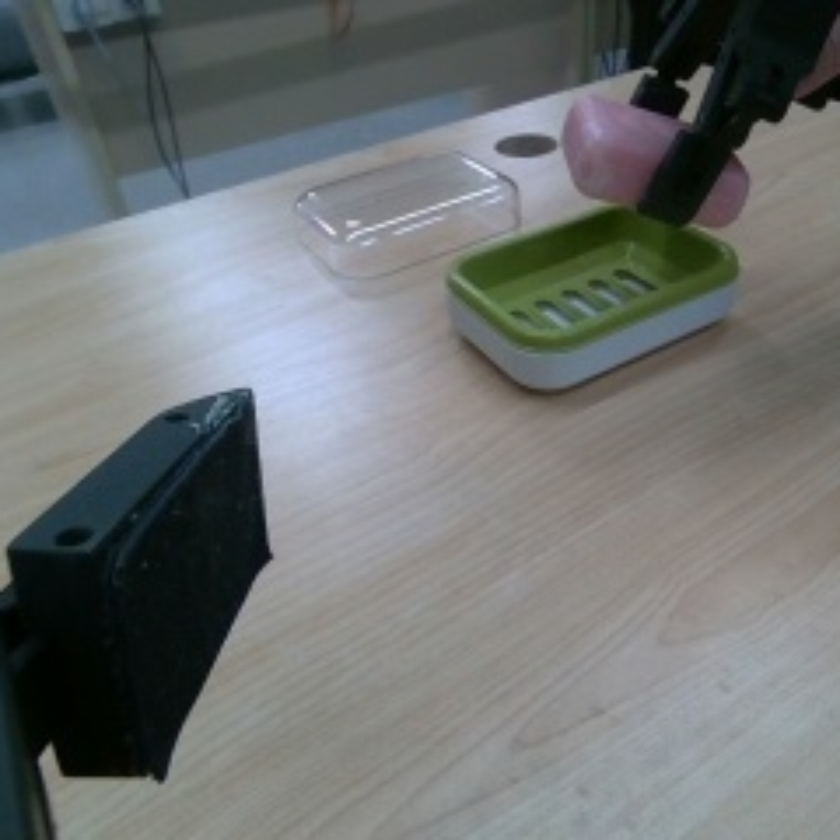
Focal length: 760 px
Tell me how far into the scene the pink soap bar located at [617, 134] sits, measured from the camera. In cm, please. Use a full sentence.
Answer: The camera is separated from the pink soap bar located at [617, 134] by 31.5 centimeters.
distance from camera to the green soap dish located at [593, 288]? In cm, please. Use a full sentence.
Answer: From where the picture was taken, the green soap dish located at [593, 288] is about 38.6 centimeters away.
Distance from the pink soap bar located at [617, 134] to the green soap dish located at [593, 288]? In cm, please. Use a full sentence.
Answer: The pink soap bar located at [617, 134] lies at a distance from the green soap dish located at [593, 288] of about 8.8 centimeters.
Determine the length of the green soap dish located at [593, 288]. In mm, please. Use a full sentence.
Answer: Judging from the image, the green soap dish located at [593, 288] is about 134 millimeters long.
